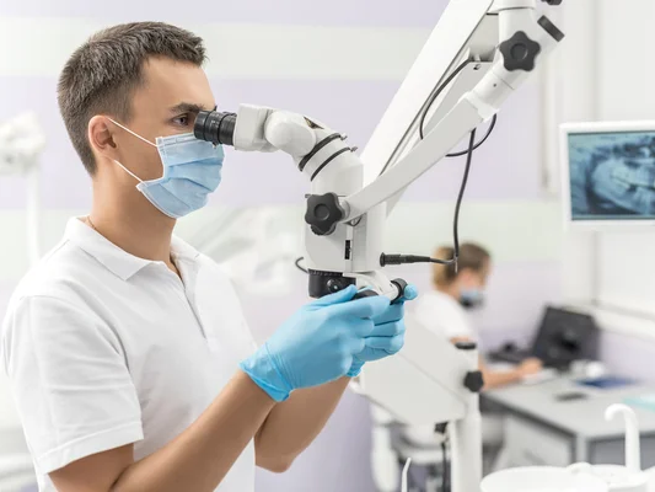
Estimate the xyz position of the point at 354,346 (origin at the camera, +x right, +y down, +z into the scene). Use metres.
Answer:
(0.04, 0.13, 1.03)

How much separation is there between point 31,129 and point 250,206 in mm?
843

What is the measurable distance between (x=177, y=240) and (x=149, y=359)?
0.31 m

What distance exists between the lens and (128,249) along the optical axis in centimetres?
119

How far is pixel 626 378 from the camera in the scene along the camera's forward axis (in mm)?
3206

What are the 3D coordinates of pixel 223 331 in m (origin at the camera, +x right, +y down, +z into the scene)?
(-0.17, 0.14, 1.26)

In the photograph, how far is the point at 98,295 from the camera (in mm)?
1104

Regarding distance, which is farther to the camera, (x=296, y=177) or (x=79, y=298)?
(x=296, y=177)

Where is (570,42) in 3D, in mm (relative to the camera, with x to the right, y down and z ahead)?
(1081, -904, 3471)

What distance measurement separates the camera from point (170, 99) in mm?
1148

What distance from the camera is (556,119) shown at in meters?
3.46

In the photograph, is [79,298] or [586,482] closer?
[79,298]

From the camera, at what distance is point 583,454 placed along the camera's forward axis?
2508 millimetres

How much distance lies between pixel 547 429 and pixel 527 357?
0.59 meters

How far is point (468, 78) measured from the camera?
1121 mm

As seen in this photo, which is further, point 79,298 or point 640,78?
point 640,78

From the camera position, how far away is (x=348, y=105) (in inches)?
122

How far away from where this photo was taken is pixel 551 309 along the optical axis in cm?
344

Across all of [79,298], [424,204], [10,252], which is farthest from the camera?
[424,204]

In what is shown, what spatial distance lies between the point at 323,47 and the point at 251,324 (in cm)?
111

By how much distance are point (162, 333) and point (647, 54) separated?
2.72 metres

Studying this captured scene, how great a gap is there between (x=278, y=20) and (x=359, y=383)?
201 centimetres

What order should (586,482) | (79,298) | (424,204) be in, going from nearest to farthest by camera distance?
(79,298) → (586,482) → (424,204)
